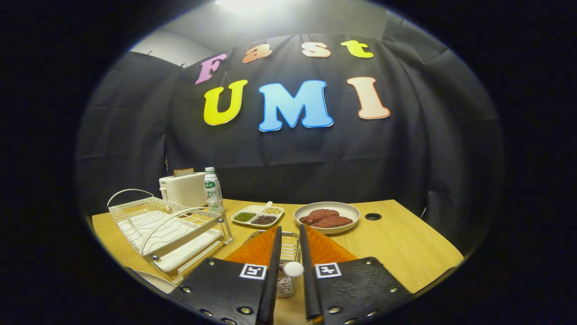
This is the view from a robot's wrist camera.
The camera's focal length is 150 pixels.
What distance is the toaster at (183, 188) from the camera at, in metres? Approx. 0.424 meters
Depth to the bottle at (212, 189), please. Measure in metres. Approx. 0.458 meters
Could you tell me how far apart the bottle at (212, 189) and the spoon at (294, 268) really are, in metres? Approx. 0.475 meters
